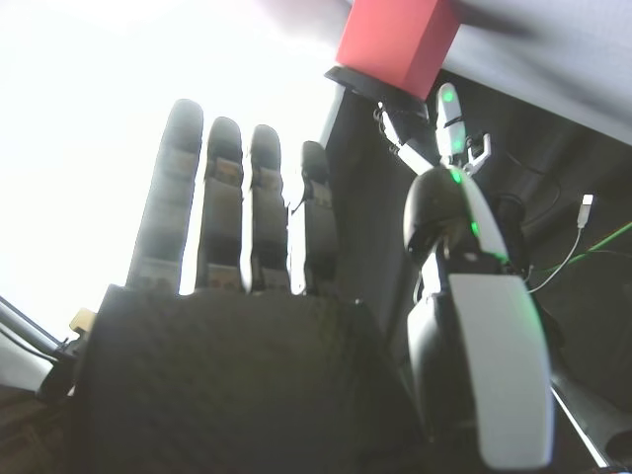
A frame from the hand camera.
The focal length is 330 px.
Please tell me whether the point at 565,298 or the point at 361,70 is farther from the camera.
the point at 565,298
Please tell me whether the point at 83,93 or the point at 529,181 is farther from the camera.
the point at 529,181
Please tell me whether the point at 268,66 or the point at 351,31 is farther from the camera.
the point at 268,66
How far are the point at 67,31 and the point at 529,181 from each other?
117.9 cm
